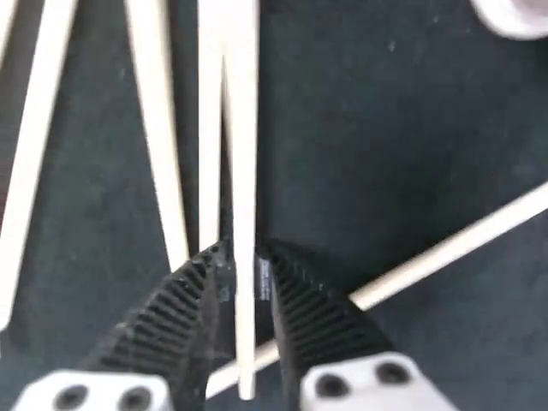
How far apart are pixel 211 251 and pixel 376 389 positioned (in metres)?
0.06

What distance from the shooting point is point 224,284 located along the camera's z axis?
117 millimetres

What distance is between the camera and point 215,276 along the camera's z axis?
110mm

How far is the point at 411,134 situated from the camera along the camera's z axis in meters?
0.11

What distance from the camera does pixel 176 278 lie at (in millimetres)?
104

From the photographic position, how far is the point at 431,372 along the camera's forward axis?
0.506 feet

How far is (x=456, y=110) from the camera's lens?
0.11m

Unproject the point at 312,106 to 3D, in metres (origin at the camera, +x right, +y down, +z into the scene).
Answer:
(0.012, -0.026, 0.108)

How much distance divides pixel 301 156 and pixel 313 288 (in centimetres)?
3.8

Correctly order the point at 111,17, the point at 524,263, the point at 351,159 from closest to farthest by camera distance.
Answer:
the point at 111,17
the point at 351,159
the point at 524,263

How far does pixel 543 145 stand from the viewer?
0.394 ft

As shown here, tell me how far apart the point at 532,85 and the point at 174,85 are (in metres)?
0.10

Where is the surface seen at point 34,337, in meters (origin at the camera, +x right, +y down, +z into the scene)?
(-0.077, 0.045, 0.128)

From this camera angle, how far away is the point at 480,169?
0.12 metres

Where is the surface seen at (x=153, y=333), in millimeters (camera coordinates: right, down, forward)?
(-27, 31, 90)

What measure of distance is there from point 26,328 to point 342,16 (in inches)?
5.27

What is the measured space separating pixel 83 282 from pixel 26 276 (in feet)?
0.05

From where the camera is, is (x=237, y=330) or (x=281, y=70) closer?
(x=281, y=70)

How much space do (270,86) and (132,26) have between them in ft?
0.12

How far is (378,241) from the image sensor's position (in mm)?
127

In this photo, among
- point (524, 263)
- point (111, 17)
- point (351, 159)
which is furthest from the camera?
point (524, 263)

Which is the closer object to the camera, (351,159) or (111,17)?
(111,17)

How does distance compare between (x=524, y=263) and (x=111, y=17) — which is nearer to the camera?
(x=111, y=17)
